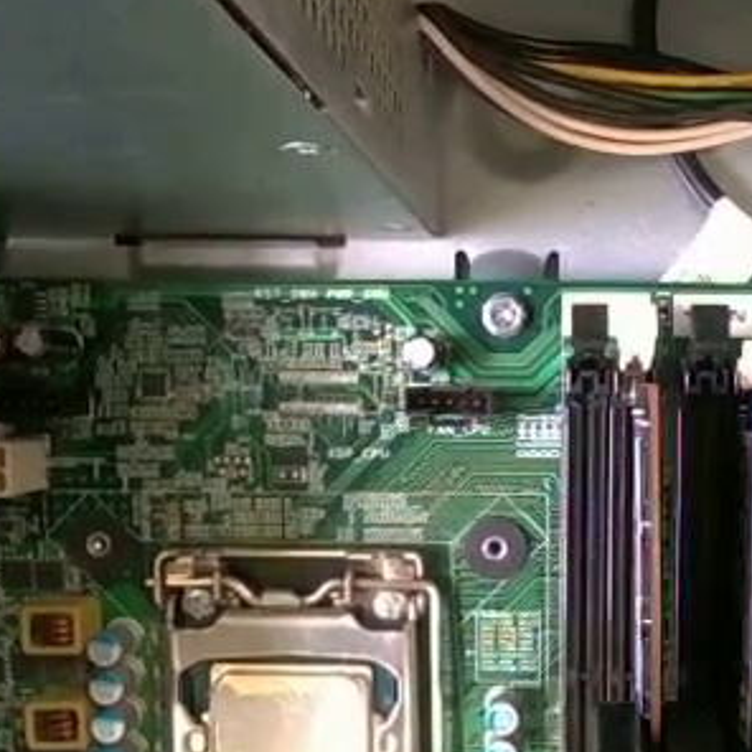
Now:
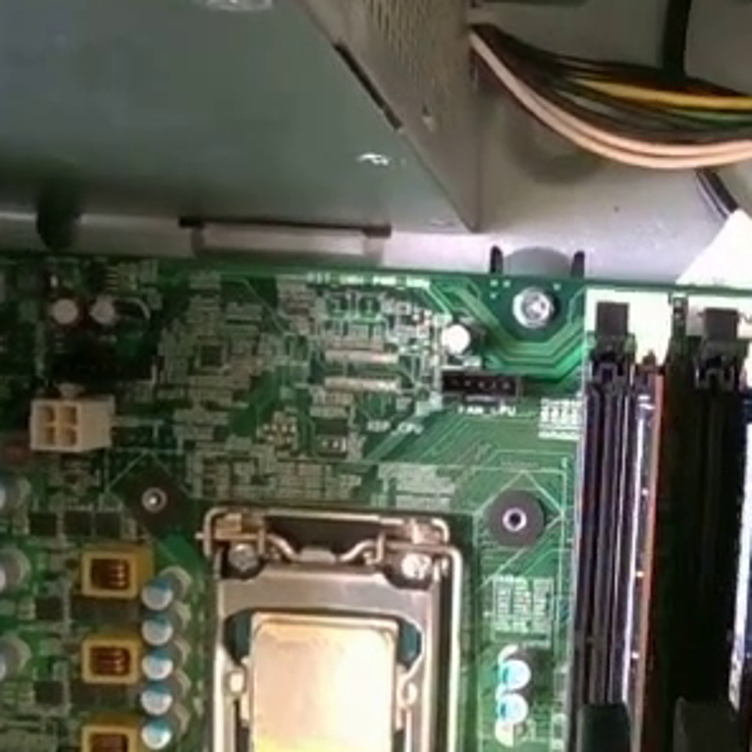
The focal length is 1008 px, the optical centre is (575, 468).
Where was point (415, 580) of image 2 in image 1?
[388, 620]
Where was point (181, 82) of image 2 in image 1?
[38, 51]
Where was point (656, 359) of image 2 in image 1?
[642, 365]
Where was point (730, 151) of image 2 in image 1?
[712, 133]
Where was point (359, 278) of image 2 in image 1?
[312, 292]
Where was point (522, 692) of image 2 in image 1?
[511, 738]
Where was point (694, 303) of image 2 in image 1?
[680, 301]
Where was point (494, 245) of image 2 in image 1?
[458, 249]
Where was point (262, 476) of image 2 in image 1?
[216, 513]
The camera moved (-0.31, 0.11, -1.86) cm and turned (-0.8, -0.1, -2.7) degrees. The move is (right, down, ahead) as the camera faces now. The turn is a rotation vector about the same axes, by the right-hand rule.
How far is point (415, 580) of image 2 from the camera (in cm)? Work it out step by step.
In image 1: (388, 620)
Lens distortion: small
Corrected for the turn = (388, 620) rotated by (0.8, 0.1, 2.7) degrees = (384, 597)
Shift in x = 384 - 415 = -31 px
Pixels from centre = 384 - 575 = -191 px
Depth = (focal length * move right - pixels from centre * move ahead) / shift = (1008 * (-0.31) - (-191) * (-1.86)) / (-31) = (-312.48 - 355.26) / (-31) = -667.74 / (-31) = 21.5 cm
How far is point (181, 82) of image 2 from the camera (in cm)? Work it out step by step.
In image 1: (38, 51)
Lens distortion: too large to triangulate
Depth by eye ~ 10.1 cm
